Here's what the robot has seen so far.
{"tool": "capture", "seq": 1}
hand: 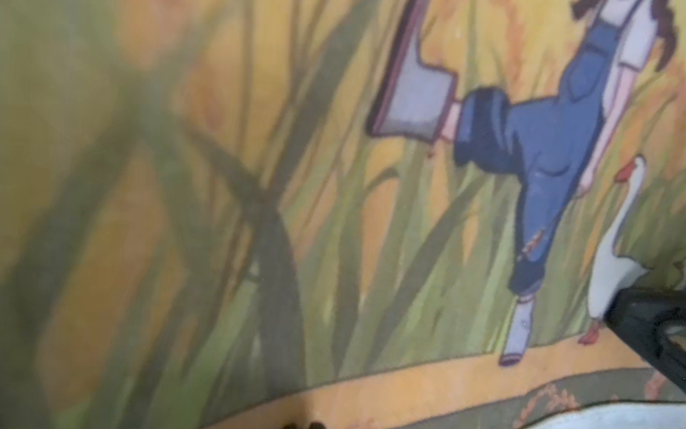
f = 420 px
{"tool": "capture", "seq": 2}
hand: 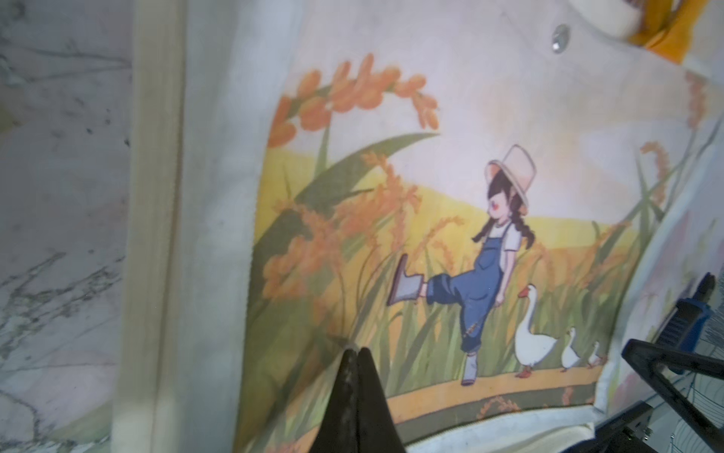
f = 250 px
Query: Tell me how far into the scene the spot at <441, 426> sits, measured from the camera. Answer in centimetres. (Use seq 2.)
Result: 15.5 cm
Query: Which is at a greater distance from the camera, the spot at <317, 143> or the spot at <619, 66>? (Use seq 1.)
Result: the spot at <619, 66>
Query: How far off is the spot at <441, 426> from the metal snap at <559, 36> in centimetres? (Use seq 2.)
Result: 19.9 cm
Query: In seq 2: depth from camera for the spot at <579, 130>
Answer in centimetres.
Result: 13.2 cm
